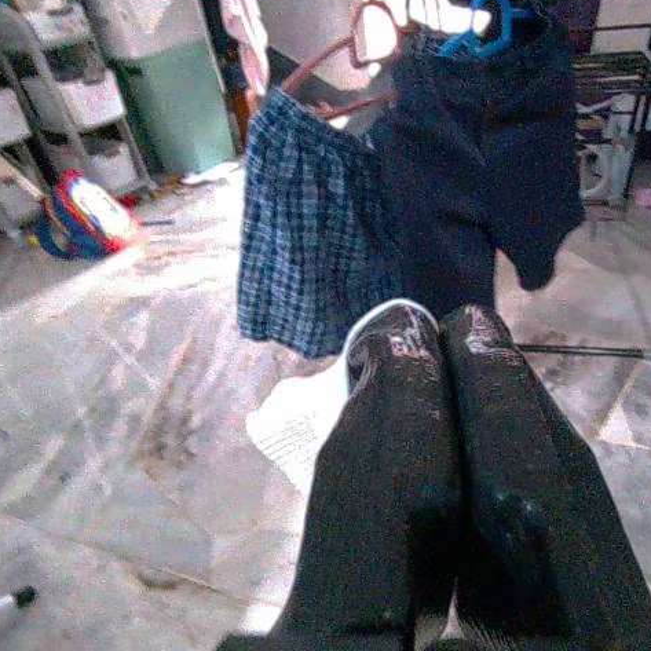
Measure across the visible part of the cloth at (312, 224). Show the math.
Real span: about 15.8 cm
Edges: (243, 220), (385, 229)
Span in the image = sqrt((385 - 243)^2 + (229 - 220)^2) = 142 px
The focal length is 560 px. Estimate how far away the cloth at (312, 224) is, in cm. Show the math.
Distance = focal length * real span / span in the image = 560 * 15.8 / 142 = 62.3 cm
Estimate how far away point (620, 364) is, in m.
1.175
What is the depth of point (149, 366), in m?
1.342
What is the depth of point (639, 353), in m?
1.177
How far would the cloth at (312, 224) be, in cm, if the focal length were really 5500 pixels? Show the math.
Distance = focal length * real span / span in the image = 5500 * 15.8 / 142 = 612.0 cm
